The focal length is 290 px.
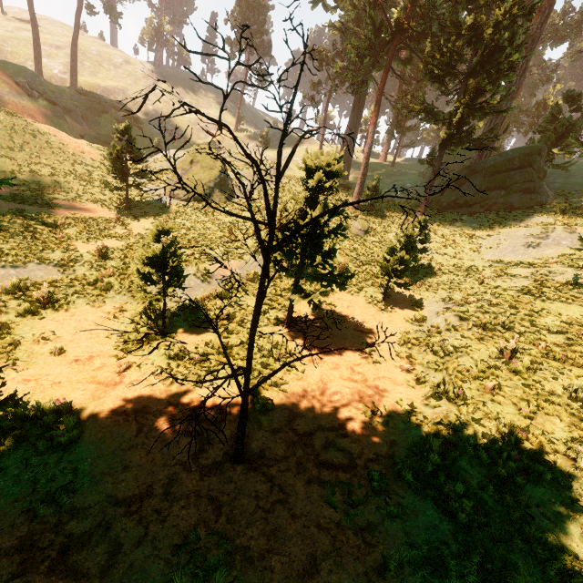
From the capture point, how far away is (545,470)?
5.50 m

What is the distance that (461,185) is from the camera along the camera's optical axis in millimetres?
27906

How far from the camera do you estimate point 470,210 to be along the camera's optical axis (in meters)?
27.5

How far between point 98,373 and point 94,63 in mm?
76454

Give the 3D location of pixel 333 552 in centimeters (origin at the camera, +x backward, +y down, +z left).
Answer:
(-448, 401, -65)

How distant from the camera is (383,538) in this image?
15.4 feet

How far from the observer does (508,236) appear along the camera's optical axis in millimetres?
19875

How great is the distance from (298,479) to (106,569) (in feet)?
10.2

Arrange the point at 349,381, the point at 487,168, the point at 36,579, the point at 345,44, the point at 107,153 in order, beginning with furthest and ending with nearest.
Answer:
the point at 345,44
the point at 487,168
the point at 107,153
the point at 349,381
the point at 36,579

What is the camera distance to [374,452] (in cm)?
631

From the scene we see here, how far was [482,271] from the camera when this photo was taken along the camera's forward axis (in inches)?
665

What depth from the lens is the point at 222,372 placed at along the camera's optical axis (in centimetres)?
829

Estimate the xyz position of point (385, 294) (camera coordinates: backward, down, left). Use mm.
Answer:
(-14062, 154, -4548)

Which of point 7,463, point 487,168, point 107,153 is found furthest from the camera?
point 487,168

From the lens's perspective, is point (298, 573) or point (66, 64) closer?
point (298, 573)

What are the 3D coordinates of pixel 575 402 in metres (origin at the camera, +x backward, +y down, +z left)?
(-7.00, 2.66, -6.81)

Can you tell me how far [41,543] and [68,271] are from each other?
11.1m

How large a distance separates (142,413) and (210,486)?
250 cm

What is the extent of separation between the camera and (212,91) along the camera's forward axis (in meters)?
74.4

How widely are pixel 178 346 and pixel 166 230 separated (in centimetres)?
375

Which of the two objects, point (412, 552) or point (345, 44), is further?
point (345, 44)

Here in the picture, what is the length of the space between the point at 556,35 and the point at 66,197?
73.6 metres

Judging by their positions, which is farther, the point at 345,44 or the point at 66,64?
the point at 66,64
